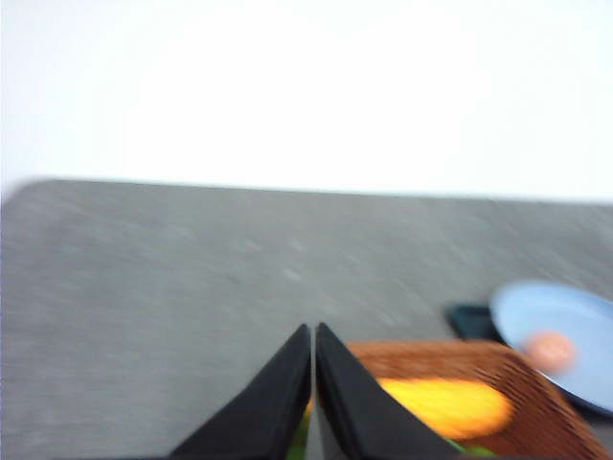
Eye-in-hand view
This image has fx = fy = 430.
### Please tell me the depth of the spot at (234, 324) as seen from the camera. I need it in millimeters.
Approx. 499 mm

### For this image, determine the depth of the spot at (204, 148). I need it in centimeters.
Approx. 76.9 cm

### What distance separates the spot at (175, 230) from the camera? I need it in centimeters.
Approx. 66.4 cm

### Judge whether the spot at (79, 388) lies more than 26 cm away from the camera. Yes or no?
Yes

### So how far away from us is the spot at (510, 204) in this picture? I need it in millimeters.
Approx. 912 mm

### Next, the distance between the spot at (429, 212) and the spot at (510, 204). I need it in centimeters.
Approx. 20.4 cm

